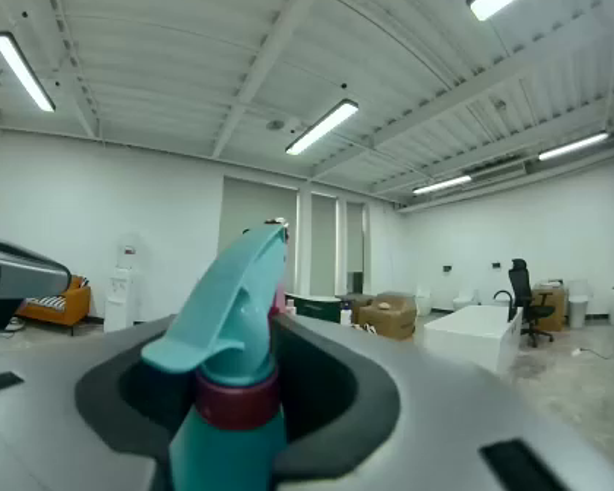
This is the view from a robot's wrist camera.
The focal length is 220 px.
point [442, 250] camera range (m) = 4.88
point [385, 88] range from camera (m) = 2.00
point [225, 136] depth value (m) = 2.49
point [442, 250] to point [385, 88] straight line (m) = 3.97
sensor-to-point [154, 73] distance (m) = 1.39
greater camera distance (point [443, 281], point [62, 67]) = point [443, 281]
